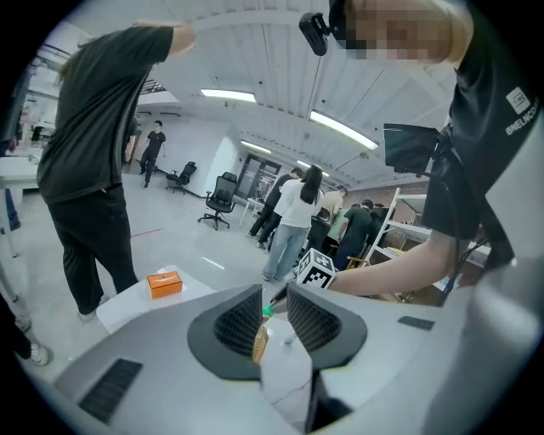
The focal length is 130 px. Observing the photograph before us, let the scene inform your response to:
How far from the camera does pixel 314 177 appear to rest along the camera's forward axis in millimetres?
1379

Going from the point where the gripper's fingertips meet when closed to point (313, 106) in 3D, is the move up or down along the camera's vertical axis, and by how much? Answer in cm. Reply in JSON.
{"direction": "up", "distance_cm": 215.3}

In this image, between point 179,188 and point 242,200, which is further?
point 242,200

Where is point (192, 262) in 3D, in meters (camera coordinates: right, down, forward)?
(-0.943, 0.504, 1.306)

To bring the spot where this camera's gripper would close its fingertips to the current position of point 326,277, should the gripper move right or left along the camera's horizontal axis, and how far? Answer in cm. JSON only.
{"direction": "right", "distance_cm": 10.7}

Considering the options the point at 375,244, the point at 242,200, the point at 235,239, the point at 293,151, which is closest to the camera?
the point at 375,244

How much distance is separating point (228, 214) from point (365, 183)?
14.417 feet

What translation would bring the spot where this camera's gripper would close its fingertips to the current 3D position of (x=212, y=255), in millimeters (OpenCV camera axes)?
(-843, 437, 1523)

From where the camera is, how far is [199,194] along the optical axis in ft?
13.202

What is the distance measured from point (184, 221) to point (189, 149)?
3.230 m

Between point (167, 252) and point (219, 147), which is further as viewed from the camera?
point (219, 147)

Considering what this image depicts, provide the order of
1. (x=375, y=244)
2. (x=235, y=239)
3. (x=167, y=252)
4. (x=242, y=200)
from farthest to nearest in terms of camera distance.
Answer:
(x=242, y=200) → (x=235, y=239) → (x=375, y=244) → (x=167, y=252)

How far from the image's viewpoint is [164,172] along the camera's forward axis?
3.822 m

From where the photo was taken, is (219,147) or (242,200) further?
(242,200)

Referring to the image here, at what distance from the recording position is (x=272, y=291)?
56.91 inches

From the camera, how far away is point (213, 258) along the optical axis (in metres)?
1.575

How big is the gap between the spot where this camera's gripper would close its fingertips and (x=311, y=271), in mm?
173

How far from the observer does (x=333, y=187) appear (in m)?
5.005

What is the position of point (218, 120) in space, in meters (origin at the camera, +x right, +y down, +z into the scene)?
(-1.882, -3.421, 3.555)

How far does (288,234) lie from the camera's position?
149.1 cm

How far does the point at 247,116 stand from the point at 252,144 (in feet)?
3.623

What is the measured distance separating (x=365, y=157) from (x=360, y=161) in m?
1.071

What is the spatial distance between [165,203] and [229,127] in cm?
318.4

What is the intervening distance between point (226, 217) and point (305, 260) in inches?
136.05

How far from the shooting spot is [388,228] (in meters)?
1.626

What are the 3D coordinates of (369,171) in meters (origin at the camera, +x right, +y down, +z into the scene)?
(2.705, -1.379, 3.022)

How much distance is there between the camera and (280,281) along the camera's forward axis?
1717mm
